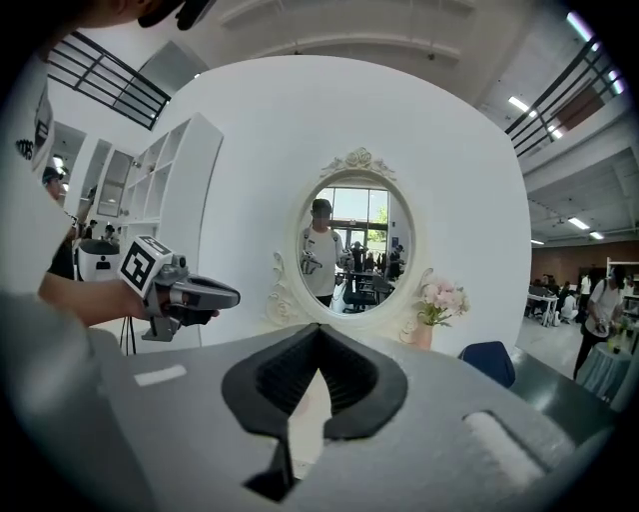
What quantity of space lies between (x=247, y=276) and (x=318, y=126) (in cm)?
77.6

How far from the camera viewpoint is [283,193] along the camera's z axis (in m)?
0.62

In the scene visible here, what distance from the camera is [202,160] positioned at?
2.170 ft

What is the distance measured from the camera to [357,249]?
22.99 inches

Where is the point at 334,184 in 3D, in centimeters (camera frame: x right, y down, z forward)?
(6.3, -28.4, 59.0)

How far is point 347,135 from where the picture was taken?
0.55 m

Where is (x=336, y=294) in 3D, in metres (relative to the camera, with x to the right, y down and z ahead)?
(0.070, 0.167, 0.597)

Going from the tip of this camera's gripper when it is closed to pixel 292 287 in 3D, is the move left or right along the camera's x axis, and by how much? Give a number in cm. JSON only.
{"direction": "left", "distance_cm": 10.1}

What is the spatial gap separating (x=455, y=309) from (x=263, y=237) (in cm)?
74.1

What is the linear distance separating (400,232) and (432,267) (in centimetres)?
17.9

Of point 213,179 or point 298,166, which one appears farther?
point 213,179

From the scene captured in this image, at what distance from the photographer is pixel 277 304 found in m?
0.59

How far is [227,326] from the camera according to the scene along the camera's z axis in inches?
27.34

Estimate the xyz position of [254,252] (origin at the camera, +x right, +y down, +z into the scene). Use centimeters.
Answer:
(-29.4, -0.4, 64.8)

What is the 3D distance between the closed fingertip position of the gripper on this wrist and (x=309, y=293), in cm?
50.7

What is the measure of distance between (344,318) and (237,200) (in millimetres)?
738

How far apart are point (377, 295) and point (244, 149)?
99.1 centimetres

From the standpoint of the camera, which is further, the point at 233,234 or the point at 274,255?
the point at 233,234

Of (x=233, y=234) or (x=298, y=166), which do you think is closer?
(x=298, y=166)

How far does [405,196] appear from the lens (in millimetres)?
502

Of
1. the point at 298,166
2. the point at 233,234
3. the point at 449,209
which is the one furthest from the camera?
the point at 233,234

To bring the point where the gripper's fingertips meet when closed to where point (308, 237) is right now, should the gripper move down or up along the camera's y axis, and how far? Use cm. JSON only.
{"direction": "up", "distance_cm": 11.7}

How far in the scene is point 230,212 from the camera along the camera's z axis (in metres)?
0.69

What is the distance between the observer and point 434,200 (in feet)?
1.58

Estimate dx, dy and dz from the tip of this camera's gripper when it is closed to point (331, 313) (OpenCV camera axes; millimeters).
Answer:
(56, 184, 464)

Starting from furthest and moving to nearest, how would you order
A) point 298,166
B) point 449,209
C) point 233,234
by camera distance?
point 233,234 → point 298,166 → point 449,209

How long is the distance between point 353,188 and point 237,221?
1.845 feet
